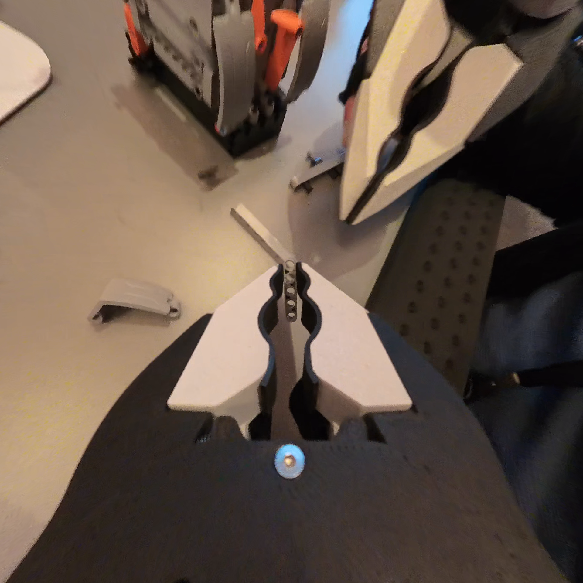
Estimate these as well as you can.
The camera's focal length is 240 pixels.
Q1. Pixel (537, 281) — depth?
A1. Pixel (537, 281) sits about 21.4 centimeters away.

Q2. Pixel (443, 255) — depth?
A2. Pixel (443, 255) sits about 21.7 centimeters away.

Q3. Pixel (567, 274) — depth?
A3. Pixel (567, 274) sits about 19.7 centimeters away.

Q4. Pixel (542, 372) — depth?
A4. Pixel (542, 372) sits about 16.6 centimeters away.

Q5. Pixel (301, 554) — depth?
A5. Pixel (301, 554) sits about 3.8 centimeters away.

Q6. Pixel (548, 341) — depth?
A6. Pixel (548, 341) sits about 17.9 centimeters away.

